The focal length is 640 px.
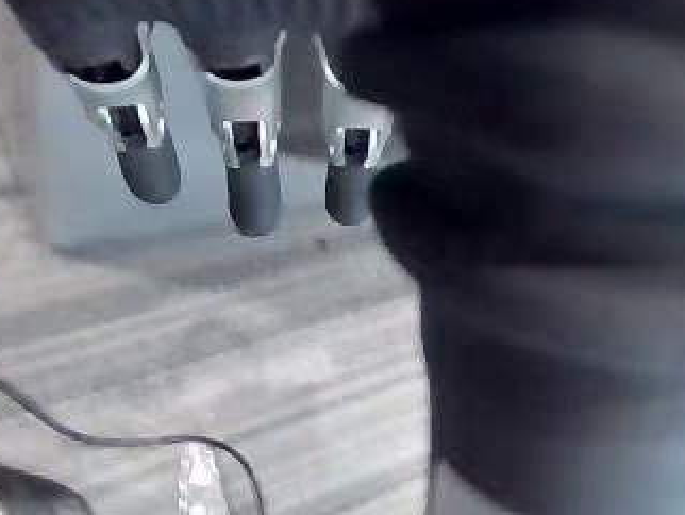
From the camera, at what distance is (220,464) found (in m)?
0.609

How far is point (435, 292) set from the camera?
76 mm

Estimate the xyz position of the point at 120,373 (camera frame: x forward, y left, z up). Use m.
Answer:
(0.577, 0.204, -0.107)

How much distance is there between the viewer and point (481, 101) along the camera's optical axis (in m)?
0.065

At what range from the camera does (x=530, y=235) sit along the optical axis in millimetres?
68

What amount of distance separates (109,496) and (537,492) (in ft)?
1.886

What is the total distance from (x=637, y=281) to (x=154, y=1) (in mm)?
78

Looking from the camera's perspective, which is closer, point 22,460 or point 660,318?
point 660,318

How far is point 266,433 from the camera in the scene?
631mm

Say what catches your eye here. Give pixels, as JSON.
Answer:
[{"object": "pale grey boxy washing machine", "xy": [86, 194]}]

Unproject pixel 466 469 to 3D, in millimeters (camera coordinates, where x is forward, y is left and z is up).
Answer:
(82, -16, -27)

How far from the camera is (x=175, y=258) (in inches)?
23.79

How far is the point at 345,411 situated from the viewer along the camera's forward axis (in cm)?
66.6

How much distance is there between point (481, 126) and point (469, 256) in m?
0.014

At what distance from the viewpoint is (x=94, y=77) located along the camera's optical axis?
0.130 m

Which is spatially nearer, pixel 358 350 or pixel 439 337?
pixel 439 337

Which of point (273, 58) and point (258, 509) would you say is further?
point (258, 509)
